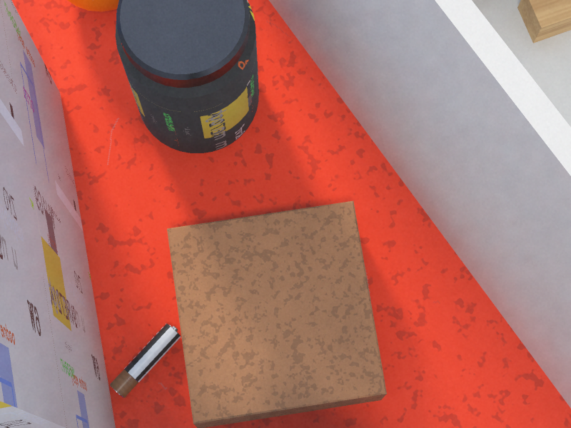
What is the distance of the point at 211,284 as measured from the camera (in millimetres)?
635

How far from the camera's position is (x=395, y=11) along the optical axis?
1.724 ft

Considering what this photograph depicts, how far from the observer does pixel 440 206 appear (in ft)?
2.125

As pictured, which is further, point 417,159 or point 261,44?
point 261,44

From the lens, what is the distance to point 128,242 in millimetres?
678

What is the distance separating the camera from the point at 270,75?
701mm

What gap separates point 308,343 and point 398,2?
0.633 feet

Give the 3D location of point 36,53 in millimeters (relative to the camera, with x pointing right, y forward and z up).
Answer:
(-124, 623, 80)

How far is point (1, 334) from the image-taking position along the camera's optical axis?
1.299ft

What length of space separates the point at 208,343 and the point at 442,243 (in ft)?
0.468

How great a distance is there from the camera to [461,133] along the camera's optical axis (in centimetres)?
54.4

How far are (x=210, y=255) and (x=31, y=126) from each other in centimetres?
12.6

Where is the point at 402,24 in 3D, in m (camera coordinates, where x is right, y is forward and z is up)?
(0.049, 0.527, 0.080)

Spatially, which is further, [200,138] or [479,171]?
[200,138]

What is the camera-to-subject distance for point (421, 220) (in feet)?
2.235

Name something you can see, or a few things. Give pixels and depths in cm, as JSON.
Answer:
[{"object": "box", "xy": [275, 314], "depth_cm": 63.1}, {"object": "jar", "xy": [190, 69], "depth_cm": 57.5}]

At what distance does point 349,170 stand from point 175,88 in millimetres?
135

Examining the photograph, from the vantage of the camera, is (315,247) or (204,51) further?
(315,247)
